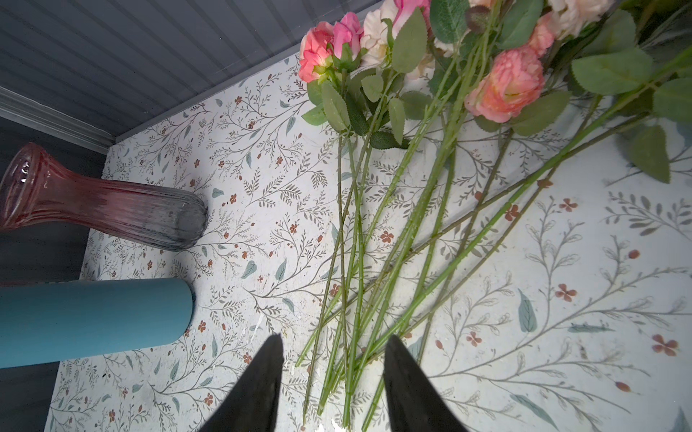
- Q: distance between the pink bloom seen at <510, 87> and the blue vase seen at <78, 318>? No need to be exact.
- Best guess: 52 cm.
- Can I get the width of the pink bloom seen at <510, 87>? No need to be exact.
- Roughly 5 cm.
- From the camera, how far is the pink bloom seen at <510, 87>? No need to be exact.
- Close to 23 cm.
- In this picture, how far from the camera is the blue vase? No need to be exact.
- Approximately 28 cm.
